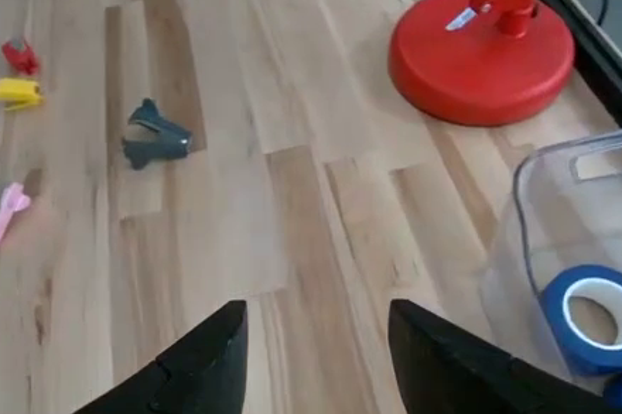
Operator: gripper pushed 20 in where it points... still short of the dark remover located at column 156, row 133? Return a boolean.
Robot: False
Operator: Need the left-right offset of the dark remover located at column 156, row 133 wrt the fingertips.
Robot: Left 116 mm.
